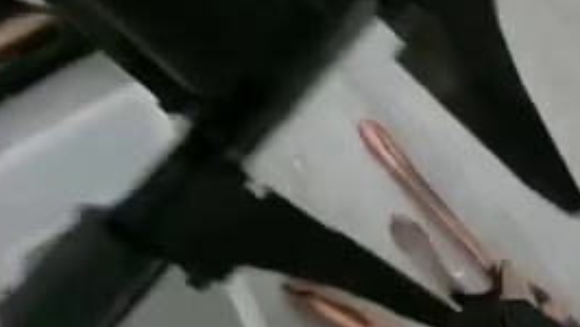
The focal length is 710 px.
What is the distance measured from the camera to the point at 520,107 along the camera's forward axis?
0.594 feet

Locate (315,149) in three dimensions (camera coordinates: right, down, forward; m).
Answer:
(0.015, -0.007, 0.374)

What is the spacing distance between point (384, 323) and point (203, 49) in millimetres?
152

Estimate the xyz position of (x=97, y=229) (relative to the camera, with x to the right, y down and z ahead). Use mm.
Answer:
(-41, 15, 164)

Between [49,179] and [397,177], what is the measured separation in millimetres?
195

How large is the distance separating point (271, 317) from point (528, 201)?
117mm

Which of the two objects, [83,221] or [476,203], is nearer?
[83,221]

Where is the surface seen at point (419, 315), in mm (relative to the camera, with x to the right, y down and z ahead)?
(34, 40, 182)

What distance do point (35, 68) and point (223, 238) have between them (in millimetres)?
478

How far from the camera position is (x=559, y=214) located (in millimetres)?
265

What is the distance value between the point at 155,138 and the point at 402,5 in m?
0.261

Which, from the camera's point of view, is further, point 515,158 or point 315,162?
point 315,162

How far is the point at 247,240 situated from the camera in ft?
0.562

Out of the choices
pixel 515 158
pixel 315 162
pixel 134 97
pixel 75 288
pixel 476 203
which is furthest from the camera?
pixel 134 97

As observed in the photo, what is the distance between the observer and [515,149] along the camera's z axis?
183 millimetres

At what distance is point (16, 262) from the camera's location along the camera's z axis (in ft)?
1.357

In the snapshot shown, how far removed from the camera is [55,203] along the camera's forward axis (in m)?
0.416

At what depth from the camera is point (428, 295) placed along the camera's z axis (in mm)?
183

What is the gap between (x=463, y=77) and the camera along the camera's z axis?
7.05 inches

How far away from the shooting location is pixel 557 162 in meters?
0.183

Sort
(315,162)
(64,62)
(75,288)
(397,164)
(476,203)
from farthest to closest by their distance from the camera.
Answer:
1. (64,62)
2. (315,162)
3. (397,164)
4. (476,203)
5. (75,288)

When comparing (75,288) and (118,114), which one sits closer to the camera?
(75,288)

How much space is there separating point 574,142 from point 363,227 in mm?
100
